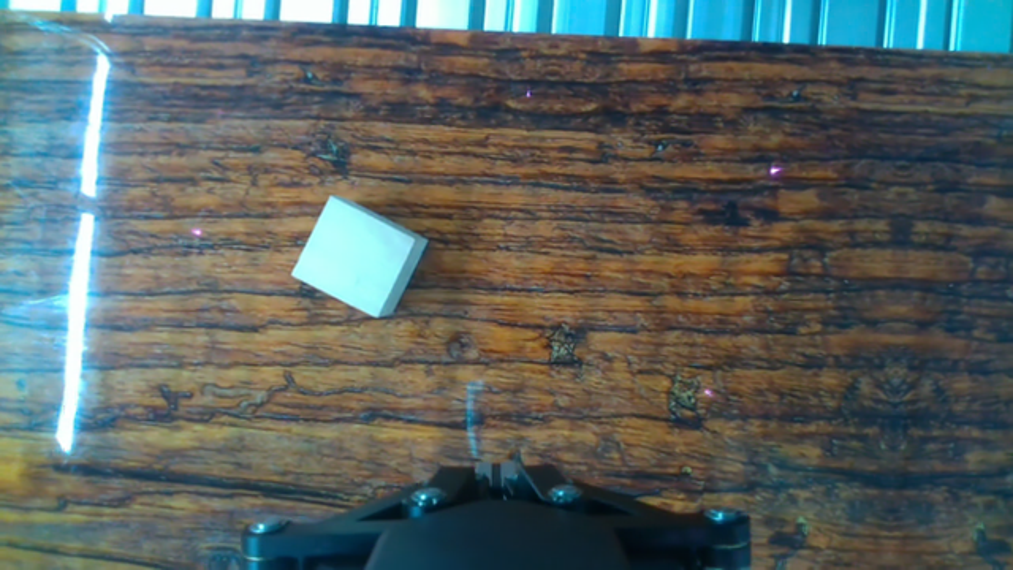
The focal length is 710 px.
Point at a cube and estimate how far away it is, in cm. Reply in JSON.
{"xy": [360, 255], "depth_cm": 37.5}
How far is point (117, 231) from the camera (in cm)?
42.1
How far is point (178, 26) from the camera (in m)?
0.42
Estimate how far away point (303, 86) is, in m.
0.42
